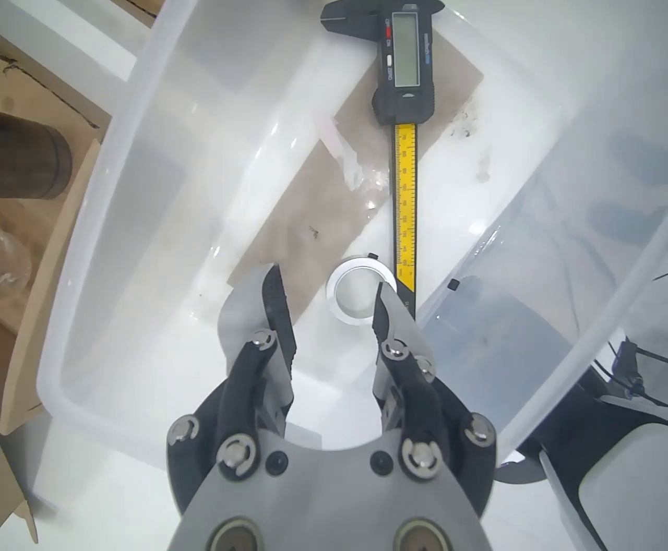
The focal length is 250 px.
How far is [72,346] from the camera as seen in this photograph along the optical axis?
98mm

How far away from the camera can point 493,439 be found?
2.71 inches

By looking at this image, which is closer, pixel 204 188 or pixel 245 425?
pixel 245 425

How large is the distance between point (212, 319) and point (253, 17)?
20.2cm

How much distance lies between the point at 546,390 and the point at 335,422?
16.0cm

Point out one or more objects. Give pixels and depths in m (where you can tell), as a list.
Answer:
- small silver metal ring (341,271)
- clear plastic bin (78,252)
- black-and-yellow digital caliper (404,78): 0.137 m

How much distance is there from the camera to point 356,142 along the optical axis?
16.1 centimetres

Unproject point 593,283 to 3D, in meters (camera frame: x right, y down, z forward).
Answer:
(0.123, -0.002, 0.108)

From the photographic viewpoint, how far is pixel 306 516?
5.0 centimetres

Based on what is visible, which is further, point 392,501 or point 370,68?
point 370,68

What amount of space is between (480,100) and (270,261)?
0.178 m

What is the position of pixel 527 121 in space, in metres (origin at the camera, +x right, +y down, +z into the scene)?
(0.135, -0.112, 0.159)

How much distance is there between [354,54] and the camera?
14.8cm

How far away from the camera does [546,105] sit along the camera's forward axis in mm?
156

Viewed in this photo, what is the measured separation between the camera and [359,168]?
165 mm

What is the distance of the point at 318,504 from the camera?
0.051 m

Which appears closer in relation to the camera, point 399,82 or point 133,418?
point 399,82

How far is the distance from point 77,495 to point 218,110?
410 millimetres
